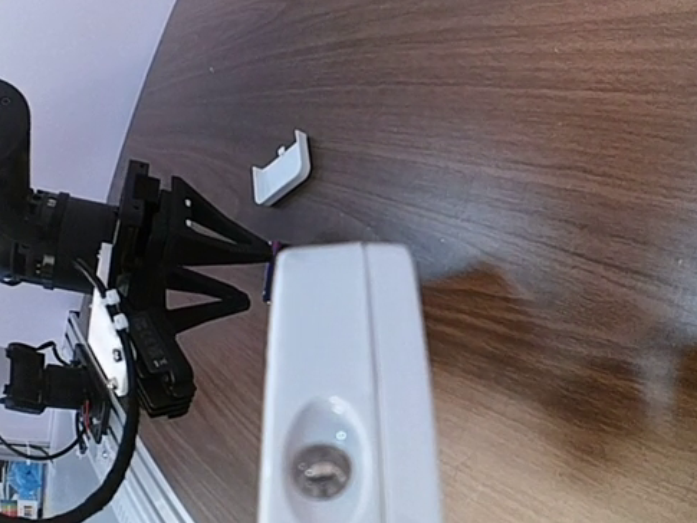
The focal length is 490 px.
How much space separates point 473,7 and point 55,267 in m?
0.283

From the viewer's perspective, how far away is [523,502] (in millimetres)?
187

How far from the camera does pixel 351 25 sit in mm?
336

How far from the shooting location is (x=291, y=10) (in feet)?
1.335

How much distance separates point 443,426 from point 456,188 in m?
0.119

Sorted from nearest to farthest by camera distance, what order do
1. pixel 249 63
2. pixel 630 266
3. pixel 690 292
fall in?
1. pixel 690 292
2. pixel 630 266
3. pixel 249 63

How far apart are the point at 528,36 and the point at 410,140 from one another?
90mm

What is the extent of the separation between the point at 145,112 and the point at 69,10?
0.838ft

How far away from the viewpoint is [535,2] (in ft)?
0.740

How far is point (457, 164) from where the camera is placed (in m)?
0.248

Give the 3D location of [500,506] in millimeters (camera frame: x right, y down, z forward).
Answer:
(69, 111, 194)

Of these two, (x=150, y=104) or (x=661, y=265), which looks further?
(x=150, y=104)

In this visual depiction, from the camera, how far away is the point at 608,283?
0.181 metres

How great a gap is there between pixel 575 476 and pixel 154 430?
407 millimetres

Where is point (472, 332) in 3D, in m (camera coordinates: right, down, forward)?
(0.058, 0.034, 0.225)

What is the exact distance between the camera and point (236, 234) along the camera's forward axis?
0.995ft

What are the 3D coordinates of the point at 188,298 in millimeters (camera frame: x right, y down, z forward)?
(-148, 35, 437)

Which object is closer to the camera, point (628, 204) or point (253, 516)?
point (628, 204)

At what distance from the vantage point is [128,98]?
74.9cm

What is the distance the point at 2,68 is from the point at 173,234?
25.24 inches

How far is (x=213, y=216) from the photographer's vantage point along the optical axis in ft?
0.980

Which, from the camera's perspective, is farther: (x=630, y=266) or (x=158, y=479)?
(x=158, y=479)

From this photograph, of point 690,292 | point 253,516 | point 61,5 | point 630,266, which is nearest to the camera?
point 690,292
